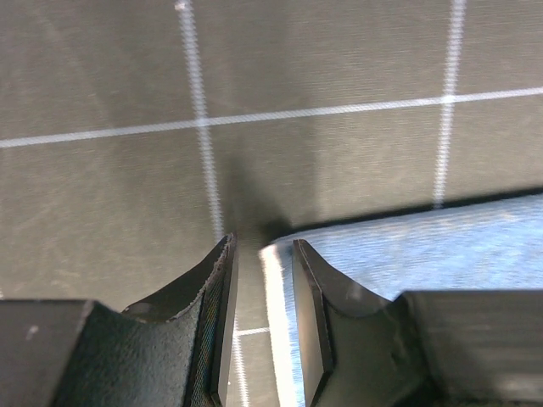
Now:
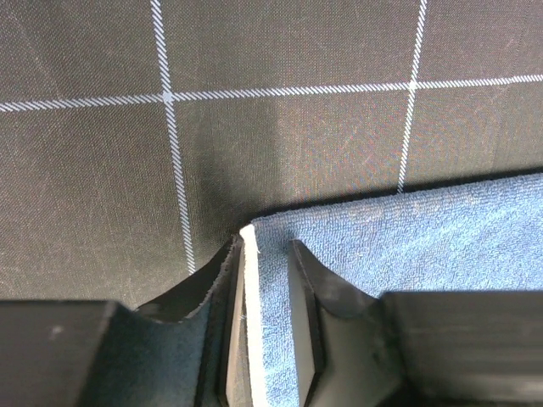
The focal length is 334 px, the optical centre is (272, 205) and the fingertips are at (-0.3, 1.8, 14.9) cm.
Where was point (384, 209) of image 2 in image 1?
[409, 227]
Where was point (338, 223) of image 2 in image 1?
[360, 242]
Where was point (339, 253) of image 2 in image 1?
[363, 271]
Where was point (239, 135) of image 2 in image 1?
[269, 154]
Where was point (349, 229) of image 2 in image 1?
[372, 247]
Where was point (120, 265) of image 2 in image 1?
[162, 274]
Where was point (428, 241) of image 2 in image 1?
[462, 260]
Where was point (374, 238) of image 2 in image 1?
[399, 256]
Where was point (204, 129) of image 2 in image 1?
[235, 150]
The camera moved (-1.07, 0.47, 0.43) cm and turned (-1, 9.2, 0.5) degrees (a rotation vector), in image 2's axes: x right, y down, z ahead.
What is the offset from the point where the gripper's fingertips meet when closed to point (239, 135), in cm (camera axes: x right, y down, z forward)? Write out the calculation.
Match in image 1: (269, 154)
Lens distortion: small
Without the rotation = (269, 154) rotated by (1, -9.2, -0.5) degrees = (214, 147)
Disparity in x = 214 − 239 = -25 px
Pixels from centre = 214 − 272 = -58 px
Depth = (focal length × move right − pixels from centre × move ahead) ÷ disparity = (334 × (-1.07) − (-58) × 0.43) ÷ (-25) = (-357.38 − (-24.94)) ÷ (-25) = -332.44 ÷ (-25) = 13.3 cm
Right of the camera = (x − centre x) × depth ÷ focal length = (239 − 272) × 13.3 ÷ 334 = -1.3 cm
Down from the camera = (y − centre y) × depth ÷ focal length = (135 − 205) × 13.3 ÷ 334 = -2.8 cm
Offset = (right, down, depth) − fingertips = (-1.3, -2.8, 13.3) − (-0.3, 1.8, 14.9) = (-1.0, -4.6, -1.6) cm
Between the fingers? no
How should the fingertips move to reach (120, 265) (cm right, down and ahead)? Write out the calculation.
Match in image 1: (162, 274)
Lens distortion: small
Without the rotation = (162, 274) rotated by (1, -9.2, -0.5) degrees = (100, 274)
Disparity in x = 100 − 120 = -20 px
Pixels from centre = 100 − 272 = -172 px
Depth = (focal length × move right − pixels from centre × move ahead) ÷ disparity = (334 × (-1.07) − (-172) × 0.43) ÷ (-20) = (-357.38 − (-73.96)) ÷ (-20) = -283.42 ÷ (-20) = 14.2 cm
Right of the camera = (x − centre x) × depth ÷ focal length = (120 − 272) × 14.2 ÷ 334 = -6.5 cm
Down from the camera = (y − centre y) × depth ÷ focal length = (265 − 205) × 14.2 ÷ 334 = 2.6 cm
Offset = (right, down, depth) − fingertips = (-6.5, 2.6, 14.2) − (-0.3, 1.8, 14.9) = (-6.2, 0.8, -0.7) cm
Between the fingers? no
